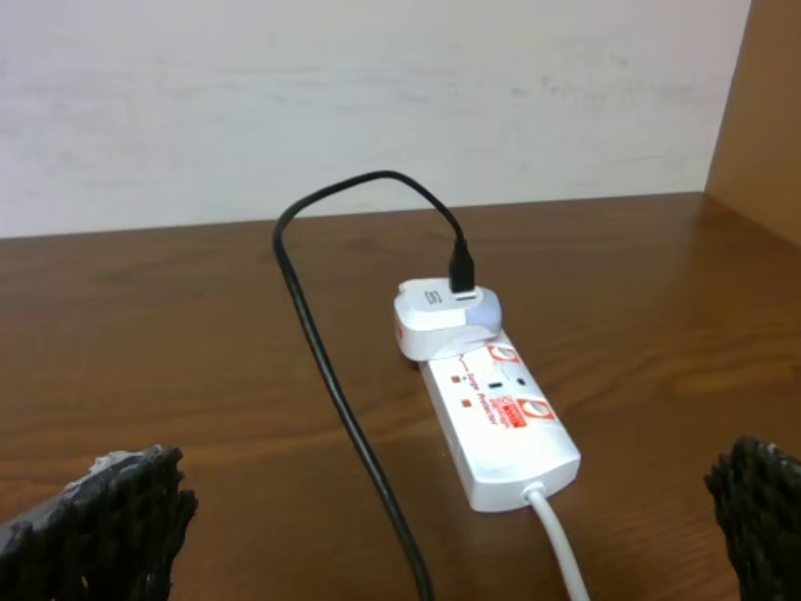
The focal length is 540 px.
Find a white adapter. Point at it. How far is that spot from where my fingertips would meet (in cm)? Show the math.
Where the fingertips would meet: pixel (436, 497), depth ~ 9.5 cm
White adapter: pixel (444, 319), depth ~ 34.9 cm
Forward = object depth - fingertip depth = 34.9 - 9.5 = 25.4 cm
Right of the fingertips ~ 0.5 cm
Down from the fingertips ~ -2.1 cm
Distance = sqrt(forward**2 + right**2 + down**2) = sqrt(25.4**2 + 0.5**2 + (-2.1)**2) = 25.5 cm
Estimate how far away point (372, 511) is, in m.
0.28
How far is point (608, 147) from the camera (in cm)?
66.1
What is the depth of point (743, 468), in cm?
8.6
